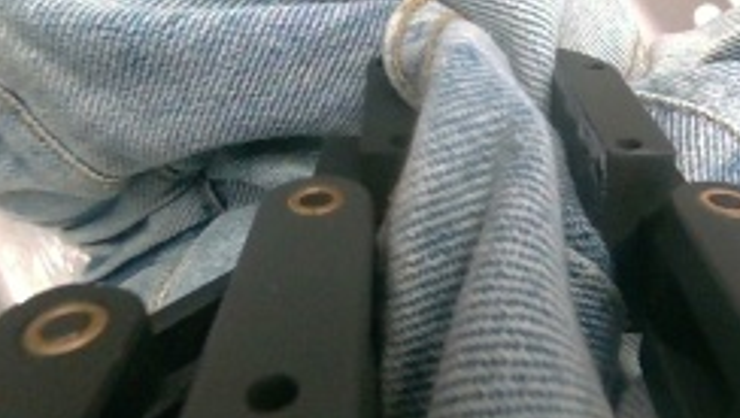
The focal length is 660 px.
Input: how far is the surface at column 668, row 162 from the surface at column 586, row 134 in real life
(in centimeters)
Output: 1.2 centimeters
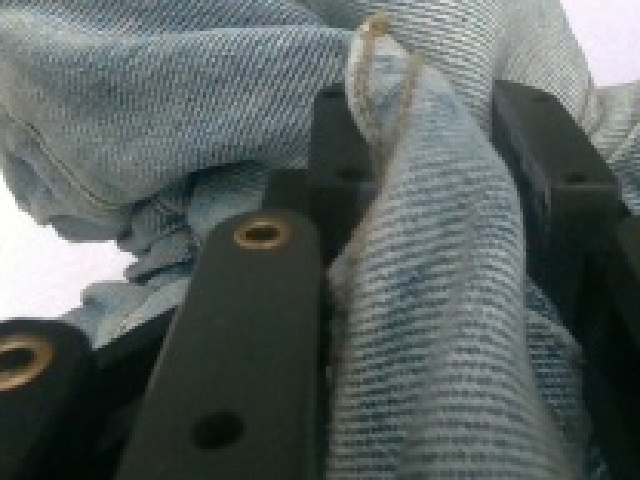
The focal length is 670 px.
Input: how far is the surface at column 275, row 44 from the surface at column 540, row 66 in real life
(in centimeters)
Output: 6.0 centimeters
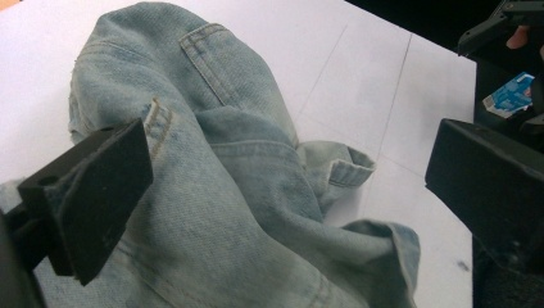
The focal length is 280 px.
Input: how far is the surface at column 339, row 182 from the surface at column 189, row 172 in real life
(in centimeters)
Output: 12.0 centimeters
